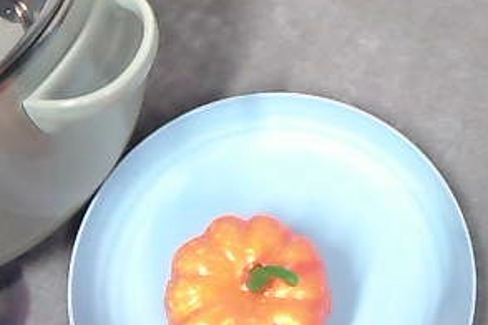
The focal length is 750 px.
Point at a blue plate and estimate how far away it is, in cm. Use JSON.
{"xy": [309, 161], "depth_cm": 42.4}
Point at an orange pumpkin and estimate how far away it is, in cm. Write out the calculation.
Pixel: (248, 297)
Opposite edges: (166, 303), (329, 303)
Span in the image = 329 - 166 = 163 px
True span ≈ 7.3 cm
Depth = focal length · true span / span in the image = 750 · 7.3 / 163 = 33.6 cm
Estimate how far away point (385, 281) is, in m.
0.39
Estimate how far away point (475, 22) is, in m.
0.47
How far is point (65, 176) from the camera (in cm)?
36.0
